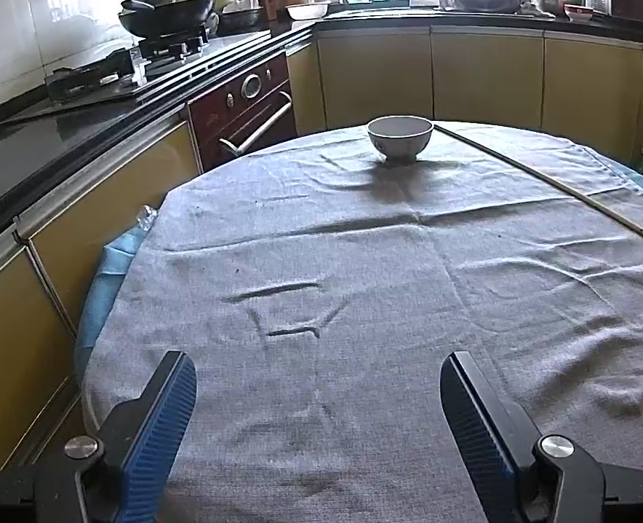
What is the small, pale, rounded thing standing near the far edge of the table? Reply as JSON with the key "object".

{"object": "bowl"}

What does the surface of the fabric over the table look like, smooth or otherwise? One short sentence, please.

The fabric has a woven texture and is wrinkled with several creases.

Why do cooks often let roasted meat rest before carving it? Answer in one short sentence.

Resting helps the meat hold on to its juices when it is cut.

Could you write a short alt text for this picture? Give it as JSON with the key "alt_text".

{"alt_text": "A robot gripper facing a cloth-covered table in a kitchen, with a small bowl and a long thin stick on top"}

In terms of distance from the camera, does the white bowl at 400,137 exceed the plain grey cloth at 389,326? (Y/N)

Y

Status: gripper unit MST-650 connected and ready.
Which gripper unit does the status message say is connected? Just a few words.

Unit MST-650

